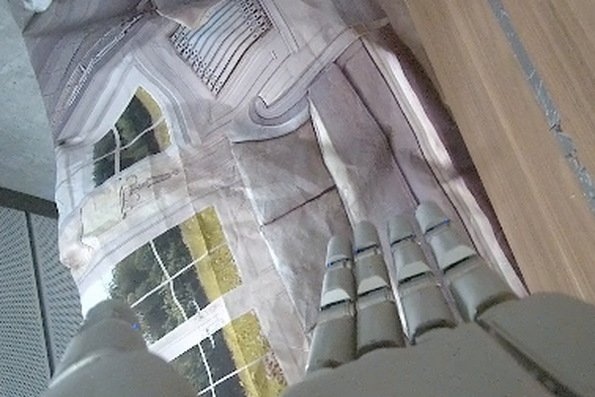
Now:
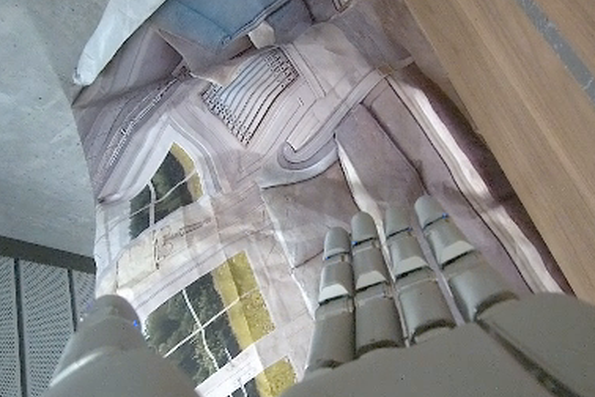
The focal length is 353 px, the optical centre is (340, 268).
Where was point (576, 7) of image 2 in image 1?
[524, 1]
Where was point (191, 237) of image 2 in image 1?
[158, 188]
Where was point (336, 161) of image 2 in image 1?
[308, 120]
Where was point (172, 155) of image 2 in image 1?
[138, 99]
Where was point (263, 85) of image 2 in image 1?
[235, 33]
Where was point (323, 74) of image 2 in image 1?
[297, 28]
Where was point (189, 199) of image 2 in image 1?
[156, 148]
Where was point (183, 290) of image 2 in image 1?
[151, 242]
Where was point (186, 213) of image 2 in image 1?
[153, 163]
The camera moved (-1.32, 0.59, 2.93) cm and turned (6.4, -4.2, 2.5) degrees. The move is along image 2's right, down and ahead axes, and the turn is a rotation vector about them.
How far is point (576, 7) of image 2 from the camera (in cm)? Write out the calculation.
Match in image 1: (524, 1)
Lens distortion: small, but non-square pixels can throw off triangulation
Depth ~ 24.3 cm
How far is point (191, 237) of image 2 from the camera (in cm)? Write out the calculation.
Match in image 1: (158, 188)
Lens distortion: small, but non-square pixels can throw off triangulation
Depth ~ 66.5 cm
